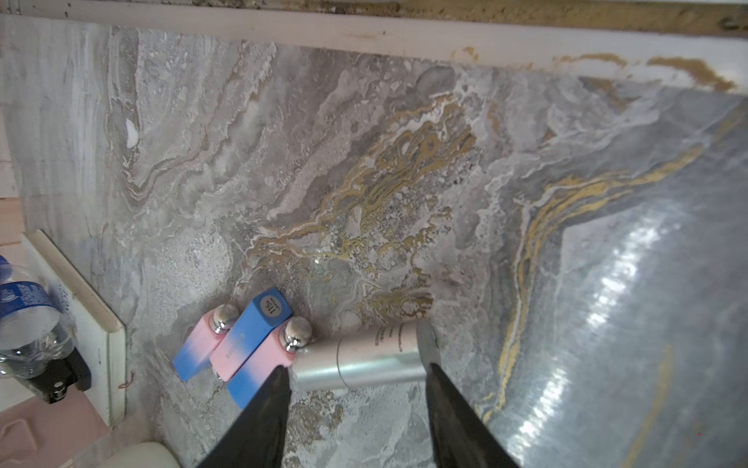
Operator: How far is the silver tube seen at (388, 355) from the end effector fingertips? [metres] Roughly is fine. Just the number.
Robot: 0.02
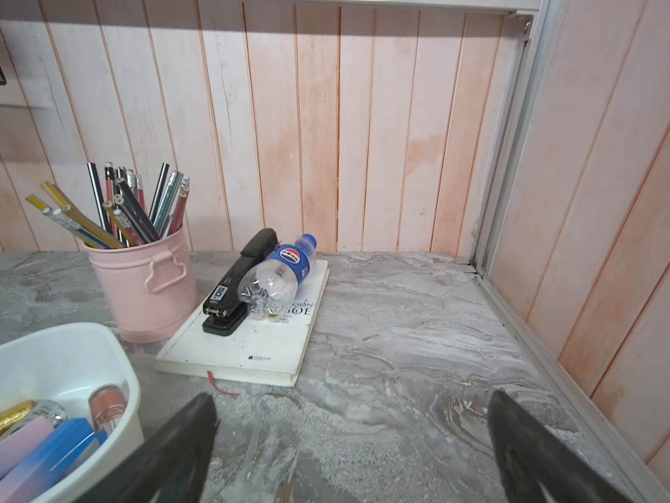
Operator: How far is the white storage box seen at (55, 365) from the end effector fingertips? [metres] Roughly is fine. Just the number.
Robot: 0.33
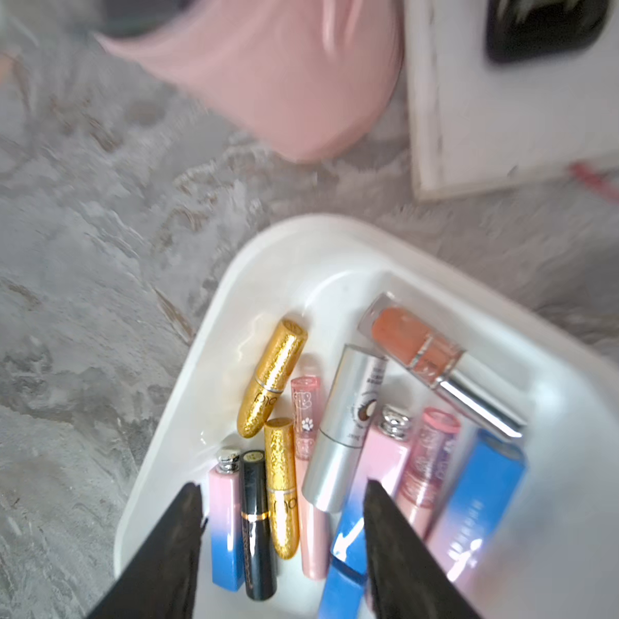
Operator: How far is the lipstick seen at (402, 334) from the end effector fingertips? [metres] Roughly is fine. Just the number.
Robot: 0.10
